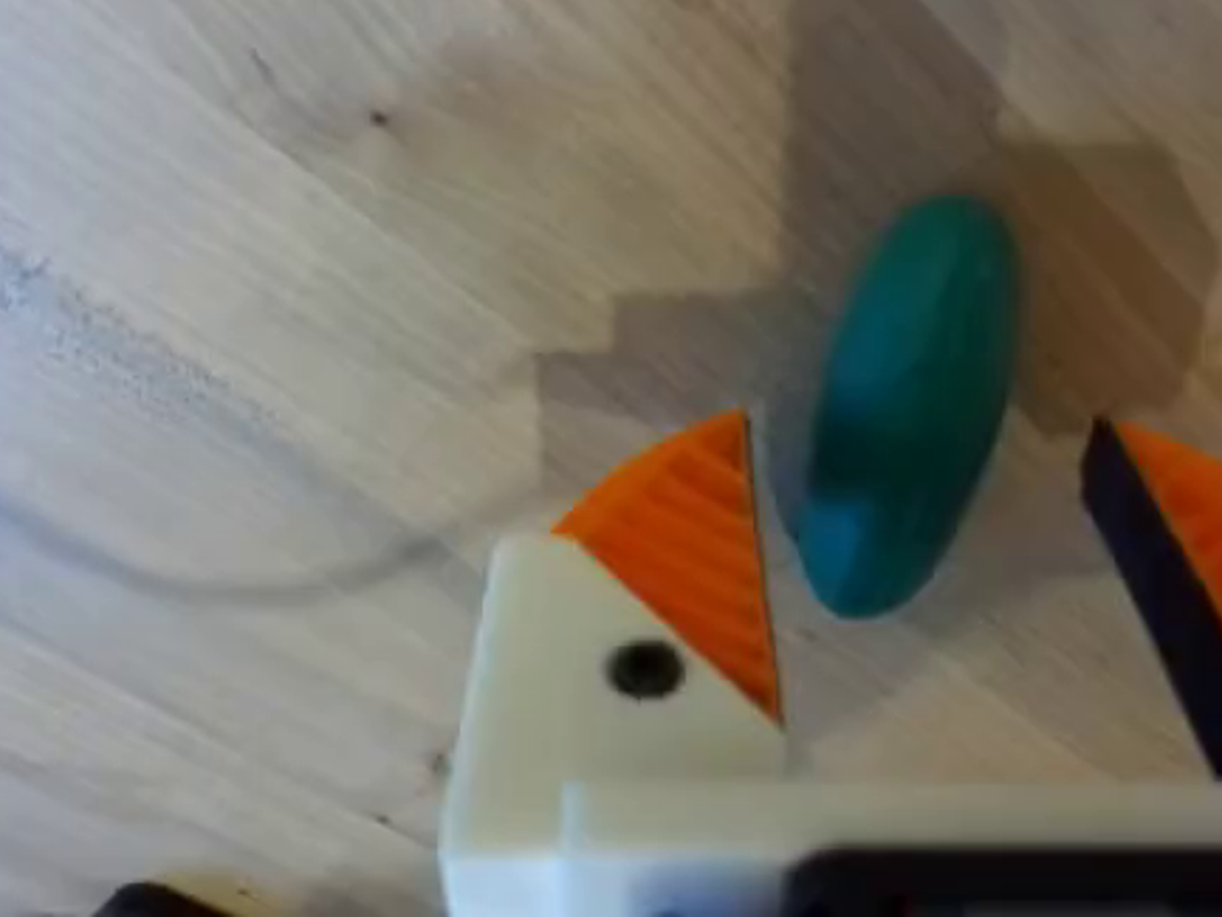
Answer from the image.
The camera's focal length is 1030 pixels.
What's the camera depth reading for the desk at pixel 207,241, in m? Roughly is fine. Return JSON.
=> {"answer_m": 0.19}
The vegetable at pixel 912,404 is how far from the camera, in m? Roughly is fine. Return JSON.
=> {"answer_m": 0.17}
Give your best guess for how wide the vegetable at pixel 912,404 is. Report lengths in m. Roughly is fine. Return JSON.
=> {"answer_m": 0.03}
